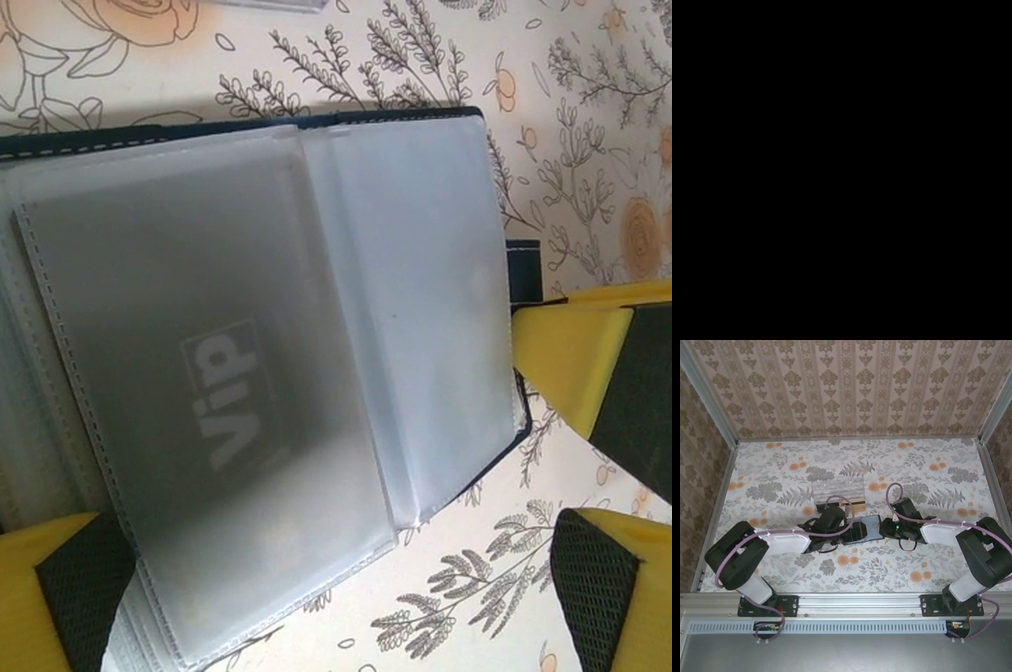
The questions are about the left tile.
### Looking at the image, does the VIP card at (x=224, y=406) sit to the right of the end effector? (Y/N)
N

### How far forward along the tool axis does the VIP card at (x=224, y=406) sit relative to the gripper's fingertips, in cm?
1.6cm

